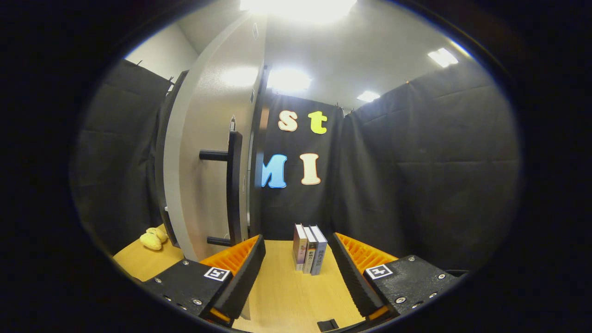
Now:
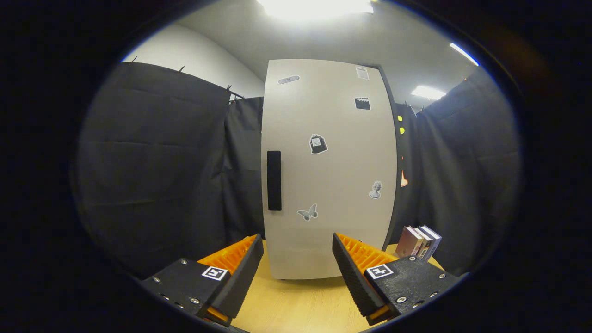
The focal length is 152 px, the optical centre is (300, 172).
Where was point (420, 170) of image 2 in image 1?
[335, 170]
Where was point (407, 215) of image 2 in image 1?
[317, 213]
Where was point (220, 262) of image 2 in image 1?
on the gripper
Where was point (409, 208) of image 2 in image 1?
[320, 206]
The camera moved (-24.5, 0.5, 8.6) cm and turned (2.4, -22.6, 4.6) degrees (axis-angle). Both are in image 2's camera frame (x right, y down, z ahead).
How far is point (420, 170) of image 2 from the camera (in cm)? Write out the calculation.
In image 1: (335, 170)
Lens distortion: too large to triangulate
Depth ~ 103.1 cm
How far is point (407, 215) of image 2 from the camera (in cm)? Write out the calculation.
In image 1: (317, 213)
Lens distortion: too large to triangulate
Depth ~ 99.5 cm
